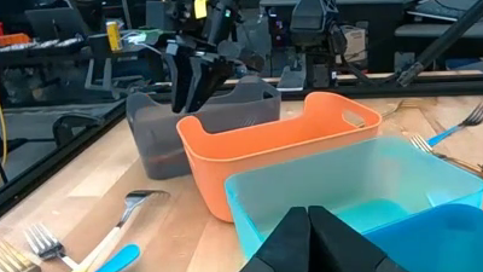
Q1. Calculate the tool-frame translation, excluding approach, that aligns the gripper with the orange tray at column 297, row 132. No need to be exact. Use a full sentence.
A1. In the gripper frame, pointing the fingers straight at the orange tray at column 297, row 132 calls for a shift of 0.03 m right and 0.09 m down.

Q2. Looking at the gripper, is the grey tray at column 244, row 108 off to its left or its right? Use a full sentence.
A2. Measured against the claw, the grey tray at column 244, row 108 lies left.

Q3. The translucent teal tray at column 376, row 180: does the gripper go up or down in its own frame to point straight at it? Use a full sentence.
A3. In the gripper's own frame, the vertical direction toward the translucent teal tray at column 376, row 180 is down.

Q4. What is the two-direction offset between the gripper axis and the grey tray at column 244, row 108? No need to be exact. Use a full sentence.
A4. To center the grey tray at column 244, row 108 on the tool axis, the gripper moves 0.04 m left and 0.06 m down.

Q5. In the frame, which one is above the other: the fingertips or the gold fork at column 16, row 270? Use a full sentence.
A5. In the frame, the fingertips are above the gold fork at column 16, row 270.

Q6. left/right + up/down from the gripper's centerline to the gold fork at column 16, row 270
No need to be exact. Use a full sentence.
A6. To aim the arm at the gold fork at column 16, row 270, jog it 0.23 m left and 0.16 m down.

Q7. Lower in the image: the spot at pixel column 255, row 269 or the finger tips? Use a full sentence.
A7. The spot at pixel column 255, row 269 is lower in the image.

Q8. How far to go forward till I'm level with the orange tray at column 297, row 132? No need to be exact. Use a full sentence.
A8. Projected onto the approach axis, the distance from the fingertips to the orange tray at column 297, row 132 comes to 0.39 m.

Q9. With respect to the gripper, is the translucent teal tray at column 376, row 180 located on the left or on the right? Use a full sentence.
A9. With respect to the fingers, the translucent teal tray at column 376, row 180 is located on the right.

